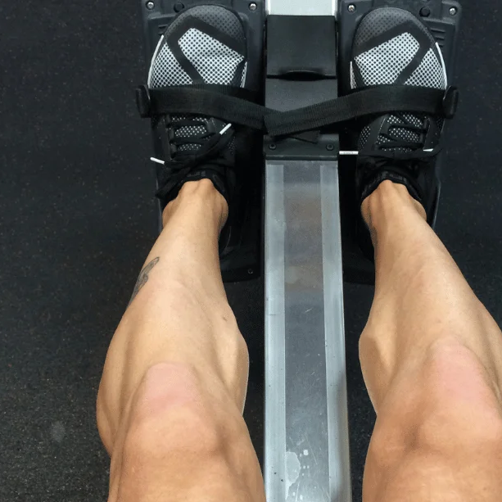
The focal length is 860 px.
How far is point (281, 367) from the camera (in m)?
0.779
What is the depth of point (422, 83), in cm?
93.4
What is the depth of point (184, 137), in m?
0.915
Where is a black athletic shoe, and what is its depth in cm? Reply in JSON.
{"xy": [398, 133], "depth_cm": 91.7}
